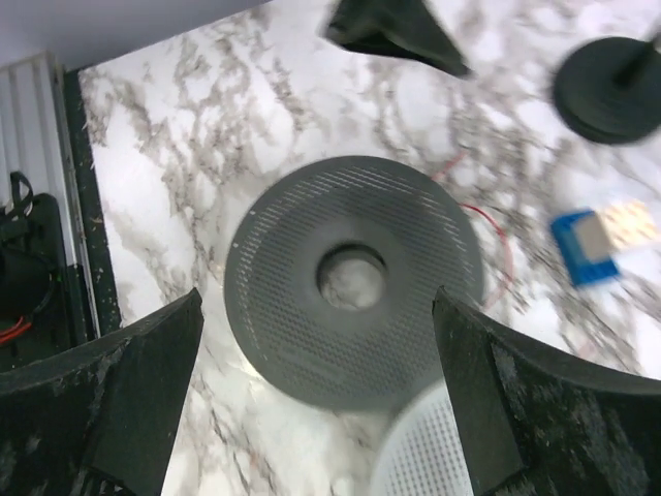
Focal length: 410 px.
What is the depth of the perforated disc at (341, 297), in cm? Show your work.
True size ≈ 19.6 cm
Edge pixels: (290, 394), (410, 169)
Apparent size = √((410 − 290)² + (394 − 169)²) = 255 px
Depth = focal length × true size / apparent size = 410 × 19.6 / 255 = 31.5 cm
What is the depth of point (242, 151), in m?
0.42
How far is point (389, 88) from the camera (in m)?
0.43
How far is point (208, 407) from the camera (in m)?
0.36
